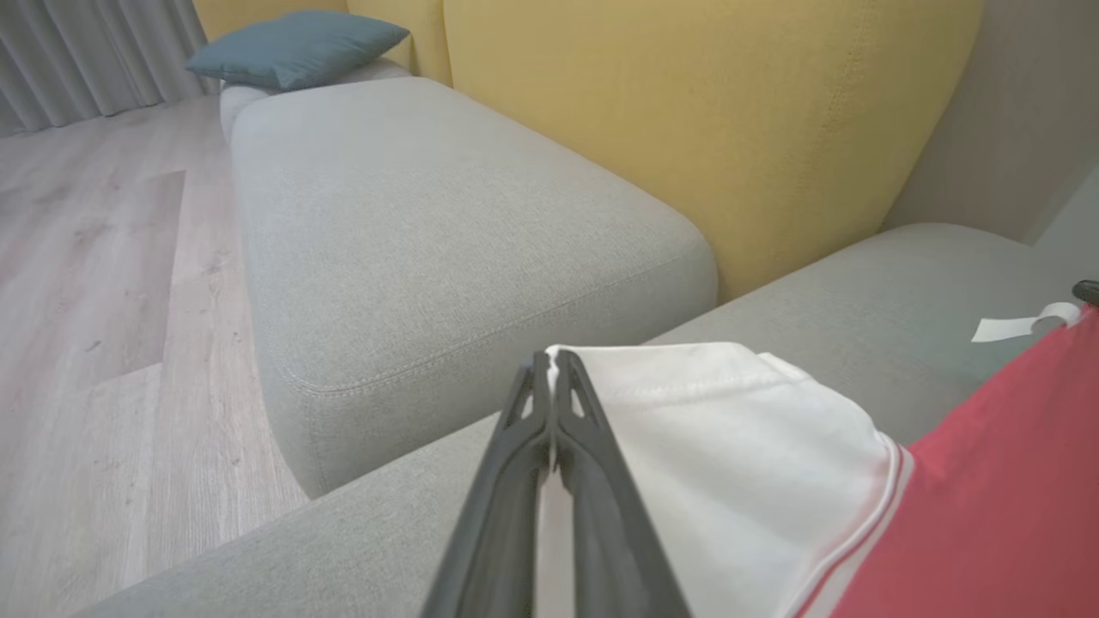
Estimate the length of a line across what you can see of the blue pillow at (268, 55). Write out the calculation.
True span ≈ 64.5 cm
Edge pixels: (187, 69), (407, 32)
Span in the image = sqrt((407 - 187)^2 + (69 - 32)^2) = 223 px
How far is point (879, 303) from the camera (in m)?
0.387
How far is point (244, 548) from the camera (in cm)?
24.7
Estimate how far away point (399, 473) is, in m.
0.290
